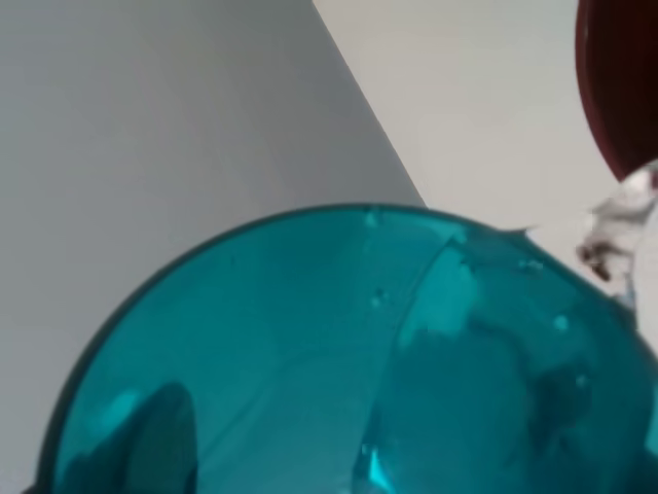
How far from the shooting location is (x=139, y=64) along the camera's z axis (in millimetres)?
374

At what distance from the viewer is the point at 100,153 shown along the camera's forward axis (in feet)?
1.148

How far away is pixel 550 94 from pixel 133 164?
8.87 inches

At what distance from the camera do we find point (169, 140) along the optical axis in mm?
369

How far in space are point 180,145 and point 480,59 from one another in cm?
18.0

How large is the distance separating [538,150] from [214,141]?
194mm

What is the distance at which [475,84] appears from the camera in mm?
293

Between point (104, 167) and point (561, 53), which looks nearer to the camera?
point (561, 53)

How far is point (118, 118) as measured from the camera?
1.180 feet

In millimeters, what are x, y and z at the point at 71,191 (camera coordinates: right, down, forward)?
(-138, -28, 338)

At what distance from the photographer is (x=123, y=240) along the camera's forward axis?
0.343m

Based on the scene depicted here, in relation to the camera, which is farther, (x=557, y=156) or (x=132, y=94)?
(x=132, y=94)

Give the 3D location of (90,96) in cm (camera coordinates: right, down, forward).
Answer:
(-13.3, -8.3, 35.5)

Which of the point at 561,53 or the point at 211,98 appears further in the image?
the point at 211,98

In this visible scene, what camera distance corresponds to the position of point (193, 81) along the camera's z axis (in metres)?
0.385

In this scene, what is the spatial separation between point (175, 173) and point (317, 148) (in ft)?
0.298

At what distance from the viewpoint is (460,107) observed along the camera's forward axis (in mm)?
306

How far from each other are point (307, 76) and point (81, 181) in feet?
0.517

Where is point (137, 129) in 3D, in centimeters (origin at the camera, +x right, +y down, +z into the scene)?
(-11.0, -6.6, 36.3)

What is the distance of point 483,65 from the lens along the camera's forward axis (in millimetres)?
284

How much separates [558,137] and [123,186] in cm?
22.9
